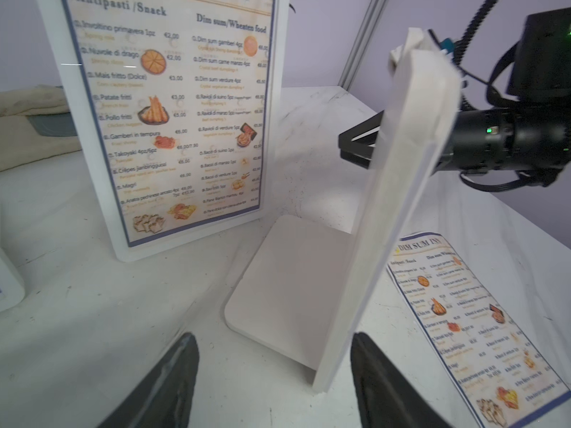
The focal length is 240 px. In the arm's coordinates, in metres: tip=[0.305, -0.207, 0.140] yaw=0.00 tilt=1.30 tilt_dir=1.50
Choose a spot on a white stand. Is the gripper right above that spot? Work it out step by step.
White stand: pixel (295, 271)
Spot straight below the gripper: (236, 412)
Offset right in the image: about 0.050 m
Offset up in the image: about 0.117 m
Image right, in the arm's axes = (cos(yaw), sin(yaw)) = (cos(0.00), sin(0.00)) = (1.000, 0.000)
Image up, in the arm's axes = (-sin(yaw), cos(yaw)) = (0.000, 1.000)
Move = offset right * image right + offset up * image up = 0.050 * (1.000, 0.000) + 0.117 * (0.000, 1.000) = (0.050, 0.117) m
Target = tip + move = (0.305, -0.207) + (0.050, 0.117) = (0.355, -0.090) m
Distance to move = sqrt(0.050^2 + 0.117^2) = 0.127 m
Lined up (within 0.02 m)? 0.127 >= 0.02, so no
